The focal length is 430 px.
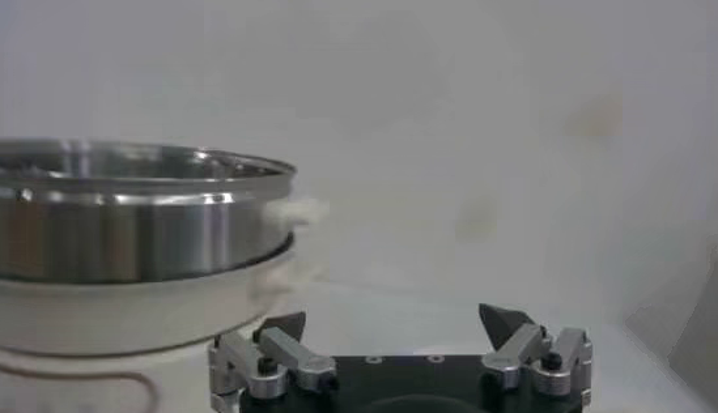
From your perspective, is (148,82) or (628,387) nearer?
(628,387)

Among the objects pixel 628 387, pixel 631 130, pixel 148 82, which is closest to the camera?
pixel 628 387

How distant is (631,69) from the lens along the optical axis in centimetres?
59.1

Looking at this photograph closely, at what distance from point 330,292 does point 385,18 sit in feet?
1.445

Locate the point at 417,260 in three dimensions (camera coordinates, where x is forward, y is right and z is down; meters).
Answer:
(0.689, 0.095, 0.087)

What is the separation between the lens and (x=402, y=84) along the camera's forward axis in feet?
2.171

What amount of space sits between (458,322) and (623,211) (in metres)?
0.296

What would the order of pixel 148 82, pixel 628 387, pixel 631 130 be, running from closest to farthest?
pixel 628 387 → pixel 631 130 → pixel 148 82

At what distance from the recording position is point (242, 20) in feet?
2.231

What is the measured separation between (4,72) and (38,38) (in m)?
0.086

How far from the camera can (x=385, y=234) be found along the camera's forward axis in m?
0.694

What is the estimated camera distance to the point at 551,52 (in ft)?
1.995

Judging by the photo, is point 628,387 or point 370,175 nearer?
point 628,387

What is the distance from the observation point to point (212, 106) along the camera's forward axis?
70.8cm

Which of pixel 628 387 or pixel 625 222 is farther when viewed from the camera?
pixel 625 222

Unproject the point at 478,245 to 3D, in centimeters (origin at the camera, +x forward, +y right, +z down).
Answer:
(66.8, 18.7, 6.1)

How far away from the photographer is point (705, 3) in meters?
0.562

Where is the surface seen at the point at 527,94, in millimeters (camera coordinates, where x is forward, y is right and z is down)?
(622, 246, -163)

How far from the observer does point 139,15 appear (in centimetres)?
68.5

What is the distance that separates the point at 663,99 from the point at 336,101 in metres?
0.474

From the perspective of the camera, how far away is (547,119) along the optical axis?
2.039 ft

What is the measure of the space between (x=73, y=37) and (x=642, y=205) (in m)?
0.915

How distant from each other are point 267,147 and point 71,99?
33.1cm
